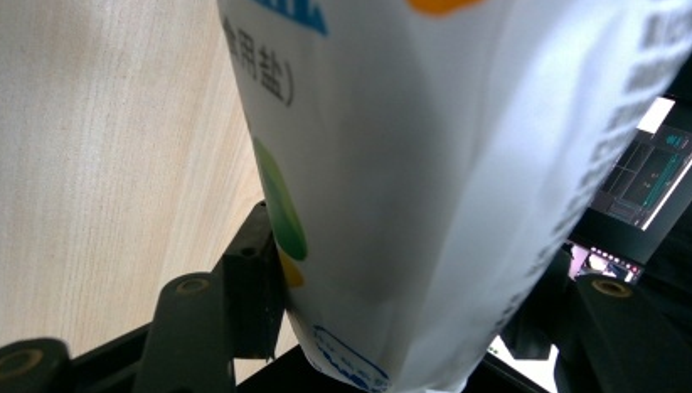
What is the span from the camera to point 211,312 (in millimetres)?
62

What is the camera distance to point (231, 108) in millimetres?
205

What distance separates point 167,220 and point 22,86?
0.093 m

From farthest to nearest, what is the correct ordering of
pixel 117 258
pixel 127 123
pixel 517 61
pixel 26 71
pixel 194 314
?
pixel 117 258, pixel 127 123, pixel 26 71, pixel 194 314, pixel 517 61

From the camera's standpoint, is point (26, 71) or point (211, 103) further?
point (211, 103)

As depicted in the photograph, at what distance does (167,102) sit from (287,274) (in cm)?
13.4

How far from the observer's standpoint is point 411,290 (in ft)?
0.198

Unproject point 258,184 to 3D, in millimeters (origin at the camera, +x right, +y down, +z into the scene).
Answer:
(-61, -8, 254)

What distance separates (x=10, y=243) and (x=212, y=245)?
0.109m

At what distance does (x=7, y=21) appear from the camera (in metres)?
0.117

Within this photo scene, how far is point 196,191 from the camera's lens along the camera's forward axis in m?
0.212

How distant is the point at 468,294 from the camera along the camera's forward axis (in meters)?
0.061

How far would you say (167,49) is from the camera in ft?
0.533

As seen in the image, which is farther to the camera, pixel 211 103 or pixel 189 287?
pixel 211 103

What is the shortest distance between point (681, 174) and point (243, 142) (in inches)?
36.18

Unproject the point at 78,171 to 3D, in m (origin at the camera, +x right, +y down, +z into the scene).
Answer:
(-0.114, -0.011, 0.154)

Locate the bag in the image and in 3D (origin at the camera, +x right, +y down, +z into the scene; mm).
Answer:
[426, 191], at (11, -1, 49)

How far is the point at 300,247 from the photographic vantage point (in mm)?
68
